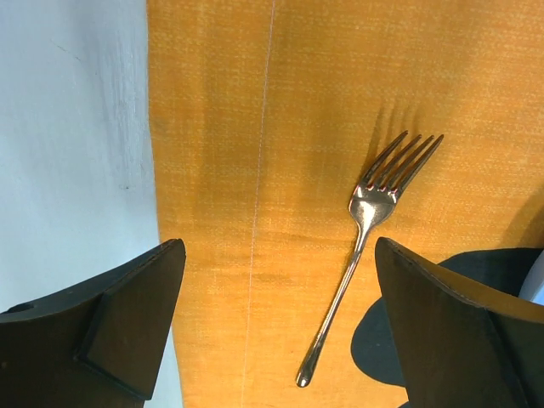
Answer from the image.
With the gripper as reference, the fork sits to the right.
